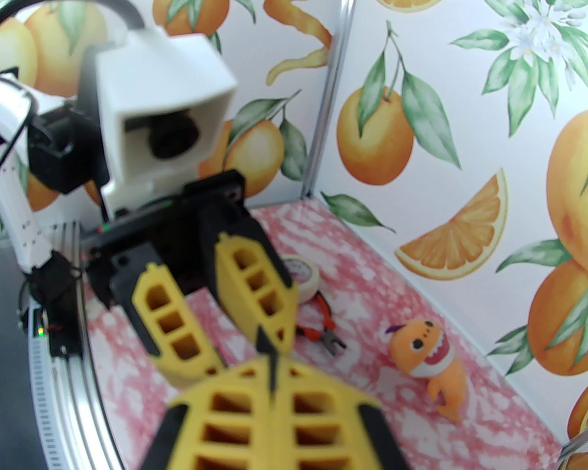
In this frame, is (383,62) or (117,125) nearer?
(117,125)

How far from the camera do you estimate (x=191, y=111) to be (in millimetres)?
88

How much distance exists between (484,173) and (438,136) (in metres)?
0.14

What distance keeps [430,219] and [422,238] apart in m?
0.06

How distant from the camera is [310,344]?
0.52 meters

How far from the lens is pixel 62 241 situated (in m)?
0.61

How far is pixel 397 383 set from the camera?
18.09 inches

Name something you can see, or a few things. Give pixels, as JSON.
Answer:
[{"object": "beige tape roll", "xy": [302, 274]}]

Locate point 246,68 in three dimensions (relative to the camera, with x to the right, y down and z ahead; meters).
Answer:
(-0.073, -0.389, 0.704)

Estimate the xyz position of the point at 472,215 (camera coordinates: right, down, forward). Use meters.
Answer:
(0.421, -0.015, 0.554)

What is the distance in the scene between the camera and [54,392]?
0.32 meters

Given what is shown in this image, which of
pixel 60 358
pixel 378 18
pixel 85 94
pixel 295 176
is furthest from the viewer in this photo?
pixel 295 176

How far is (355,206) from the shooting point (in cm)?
86.7

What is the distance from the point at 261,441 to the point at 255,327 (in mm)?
83

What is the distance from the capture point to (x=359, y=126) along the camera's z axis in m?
0.80

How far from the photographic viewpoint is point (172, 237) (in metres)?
0.14

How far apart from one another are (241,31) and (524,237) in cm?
78.5

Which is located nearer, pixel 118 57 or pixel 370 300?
pixel 118 57
